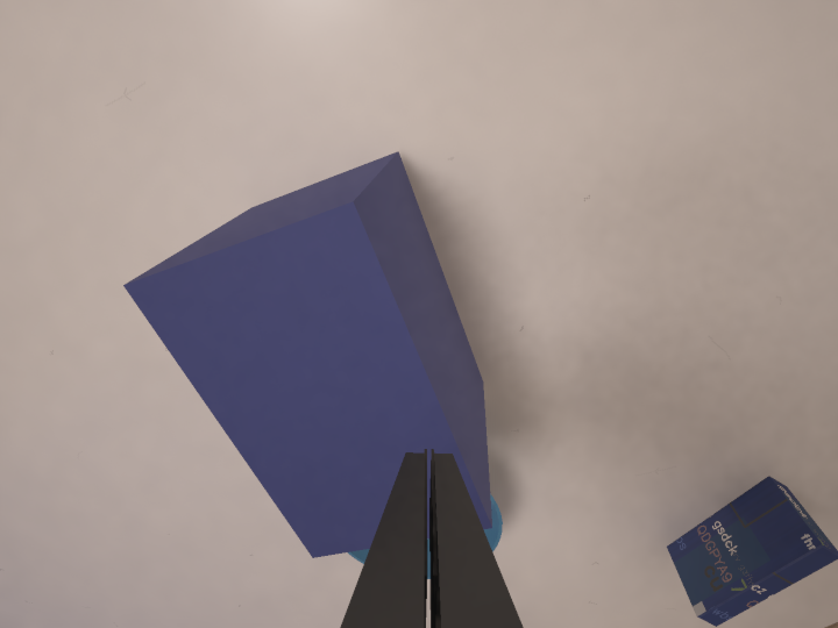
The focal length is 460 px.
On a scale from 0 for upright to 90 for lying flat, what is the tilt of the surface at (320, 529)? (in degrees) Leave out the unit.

90

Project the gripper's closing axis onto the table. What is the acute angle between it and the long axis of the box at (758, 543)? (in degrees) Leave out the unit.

60

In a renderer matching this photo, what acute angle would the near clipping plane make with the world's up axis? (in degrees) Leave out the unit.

62

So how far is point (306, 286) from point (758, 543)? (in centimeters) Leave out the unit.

28.6

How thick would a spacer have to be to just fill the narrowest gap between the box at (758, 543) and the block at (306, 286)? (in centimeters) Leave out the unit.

17.4

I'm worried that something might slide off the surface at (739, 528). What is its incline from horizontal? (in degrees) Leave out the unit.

90

